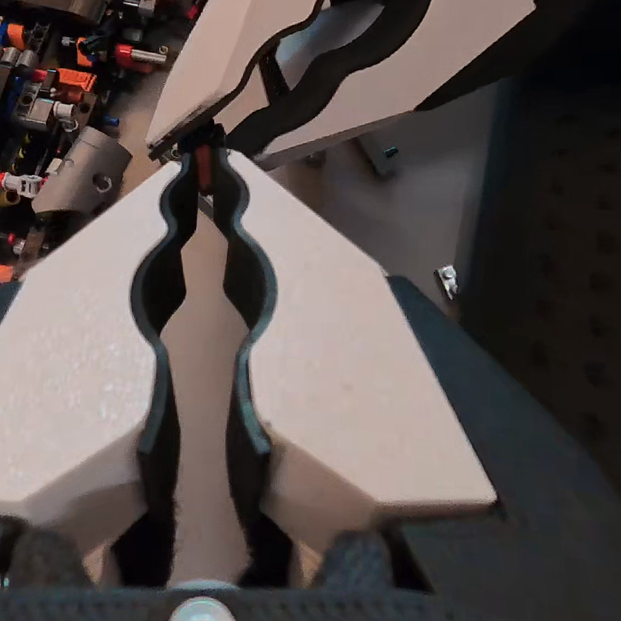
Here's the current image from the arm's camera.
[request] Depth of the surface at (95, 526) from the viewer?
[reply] Around 7.0 cm.
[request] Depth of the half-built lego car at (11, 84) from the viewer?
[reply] Around 22.5 cm.
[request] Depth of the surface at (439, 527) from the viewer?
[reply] Around 6.9 cm.
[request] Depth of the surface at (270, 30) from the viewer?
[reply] Around 13.4 cm.
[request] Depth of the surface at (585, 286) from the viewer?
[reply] Around 29.2 cm.
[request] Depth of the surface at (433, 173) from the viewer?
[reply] Around 32.1 cm.
